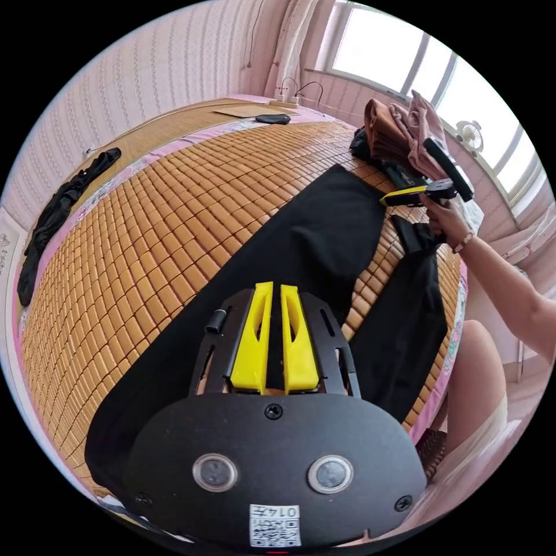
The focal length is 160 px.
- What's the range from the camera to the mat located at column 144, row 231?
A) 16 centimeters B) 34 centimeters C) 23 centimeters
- C
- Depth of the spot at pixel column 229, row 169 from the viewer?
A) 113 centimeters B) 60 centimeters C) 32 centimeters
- C
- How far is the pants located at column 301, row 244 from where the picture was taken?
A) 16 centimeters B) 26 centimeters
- B
